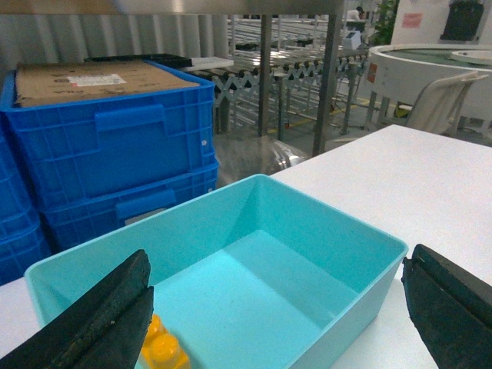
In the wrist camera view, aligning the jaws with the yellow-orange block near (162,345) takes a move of 8.5 centimeters left and 18.1 centimeters down.
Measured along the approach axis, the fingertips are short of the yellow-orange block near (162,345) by 9.0 centimeters.
